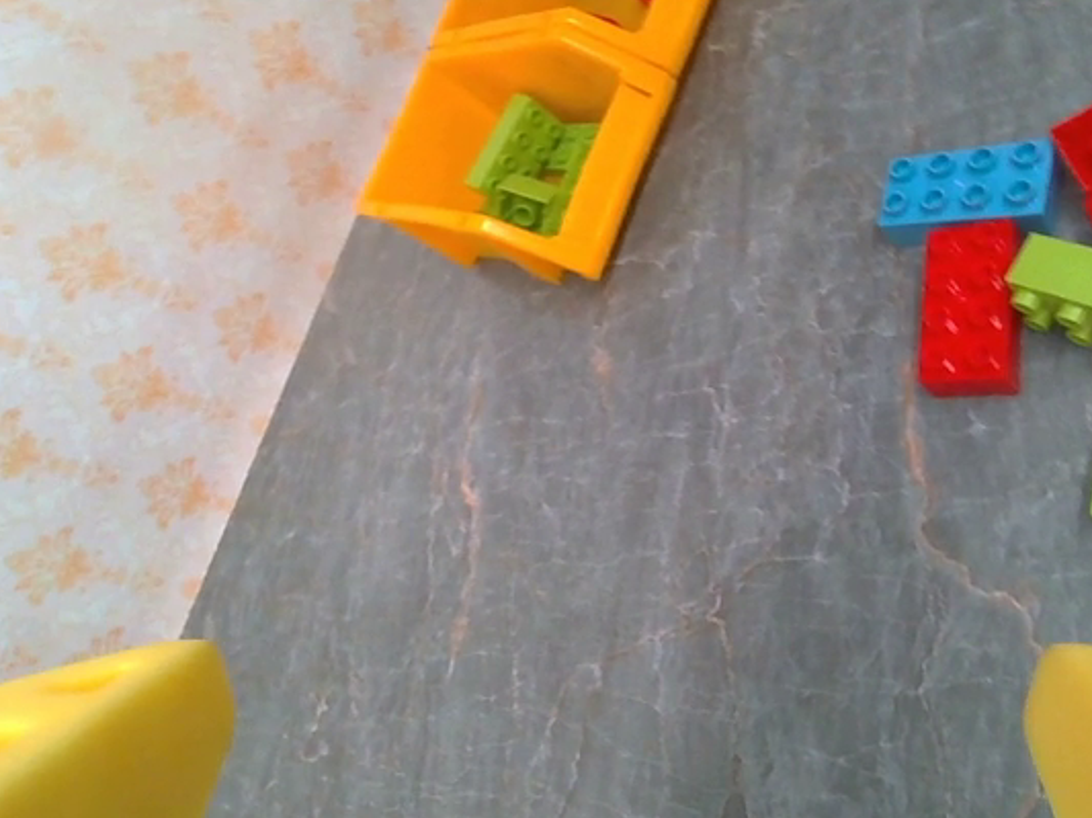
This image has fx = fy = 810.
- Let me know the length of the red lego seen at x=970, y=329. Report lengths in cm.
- 6.6 cm
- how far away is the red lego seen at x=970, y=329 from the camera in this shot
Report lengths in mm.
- 294 mm
